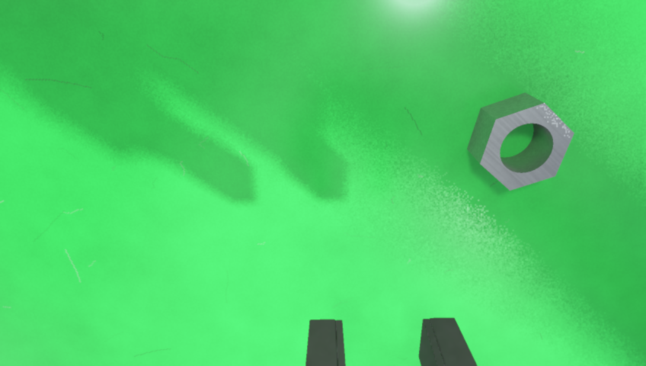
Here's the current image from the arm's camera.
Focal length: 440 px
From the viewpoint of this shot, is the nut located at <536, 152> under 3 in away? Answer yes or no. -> no
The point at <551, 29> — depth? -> 6.7 in
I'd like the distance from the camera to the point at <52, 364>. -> 9.4 in
